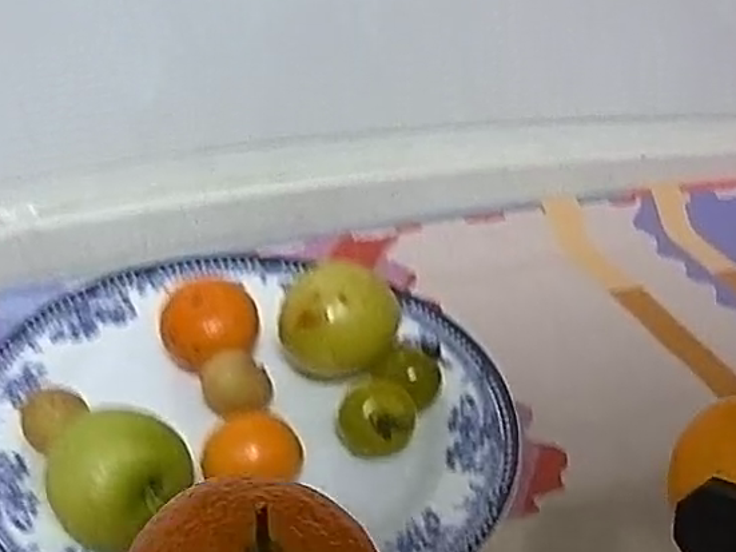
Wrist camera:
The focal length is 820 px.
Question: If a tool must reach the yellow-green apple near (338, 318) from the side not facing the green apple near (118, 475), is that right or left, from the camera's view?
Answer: right

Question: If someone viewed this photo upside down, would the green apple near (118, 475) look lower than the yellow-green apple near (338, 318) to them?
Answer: no

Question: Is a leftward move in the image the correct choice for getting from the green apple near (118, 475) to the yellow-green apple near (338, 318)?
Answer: no

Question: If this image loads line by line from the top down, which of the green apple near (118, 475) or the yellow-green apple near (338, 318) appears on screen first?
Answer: the yellow-green apple

